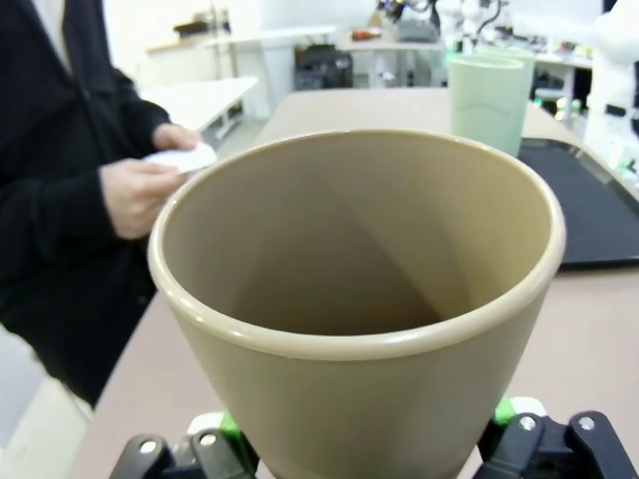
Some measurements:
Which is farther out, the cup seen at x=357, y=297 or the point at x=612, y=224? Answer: the point at x=612, y=224
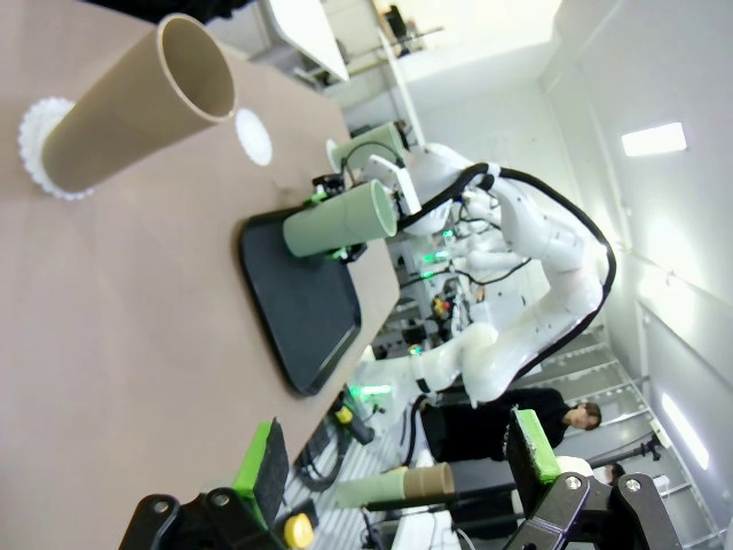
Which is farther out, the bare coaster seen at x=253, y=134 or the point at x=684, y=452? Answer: the point at x=684, y=452
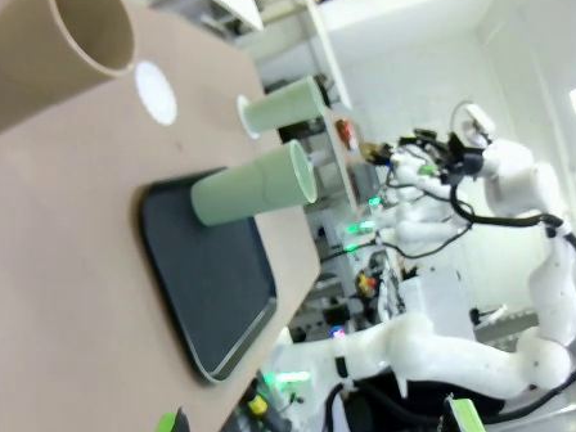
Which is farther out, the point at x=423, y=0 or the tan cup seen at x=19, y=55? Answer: the point at x=423, y=0
